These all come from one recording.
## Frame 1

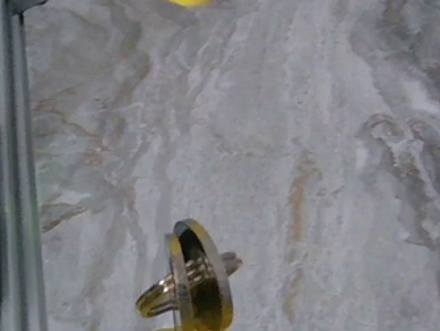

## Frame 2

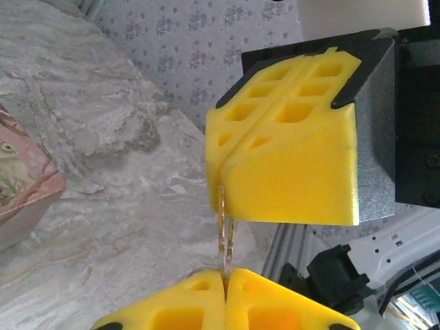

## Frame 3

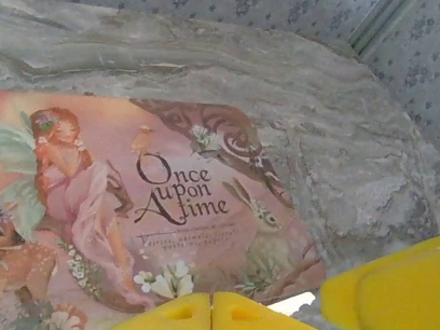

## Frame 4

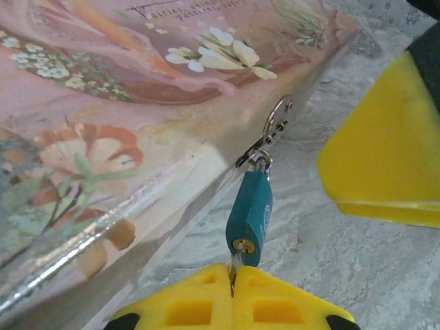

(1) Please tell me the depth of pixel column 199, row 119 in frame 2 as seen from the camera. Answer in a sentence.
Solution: I'd estimate 0.835 m.
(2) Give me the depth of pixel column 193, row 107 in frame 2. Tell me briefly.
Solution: Maybe 0.830 m.
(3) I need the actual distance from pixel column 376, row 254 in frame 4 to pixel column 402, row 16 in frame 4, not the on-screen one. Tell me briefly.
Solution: Looks like 0.607 m.
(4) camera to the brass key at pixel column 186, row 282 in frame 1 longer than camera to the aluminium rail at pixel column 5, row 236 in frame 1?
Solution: no
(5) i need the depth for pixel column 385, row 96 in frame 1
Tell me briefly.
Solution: Around 0.394 m.
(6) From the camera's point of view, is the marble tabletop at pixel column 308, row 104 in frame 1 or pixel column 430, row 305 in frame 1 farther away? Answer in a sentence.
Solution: The marble tabletop at pixel column 308, row 104 in frame 1 is the more distant one.
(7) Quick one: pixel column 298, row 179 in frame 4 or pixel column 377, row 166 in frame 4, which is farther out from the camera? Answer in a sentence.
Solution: I'd go with pixel column 298, row 179 in frame 4.
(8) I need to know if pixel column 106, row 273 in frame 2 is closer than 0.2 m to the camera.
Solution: no
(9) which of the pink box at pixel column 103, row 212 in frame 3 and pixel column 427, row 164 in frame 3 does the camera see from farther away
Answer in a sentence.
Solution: Pixel column 427, row 164 in frame 3 is the more distant one.
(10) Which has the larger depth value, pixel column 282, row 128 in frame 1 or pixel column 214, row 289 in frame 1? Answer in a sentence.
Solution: Pixel column 282, row 128 in frame 1 is more distant.
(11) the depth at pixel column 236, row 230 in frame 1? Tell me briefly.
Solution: Around 0.368 m.
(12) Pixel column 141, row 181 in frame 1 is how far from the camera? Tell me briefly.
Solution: Around 0.410 m.
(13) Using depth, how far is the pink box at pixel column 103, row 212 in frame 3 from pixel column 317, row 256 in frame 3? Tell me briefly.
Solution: Approximately 0.161 m.
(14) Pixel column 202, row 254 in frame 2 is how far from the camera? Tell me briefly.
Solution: Maybe 0.497 m.
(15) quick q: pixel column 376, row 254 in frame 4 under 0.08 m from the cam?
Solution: no
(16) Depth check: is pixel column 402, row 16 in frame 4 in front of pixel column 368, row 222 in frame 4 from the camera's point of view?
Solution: no
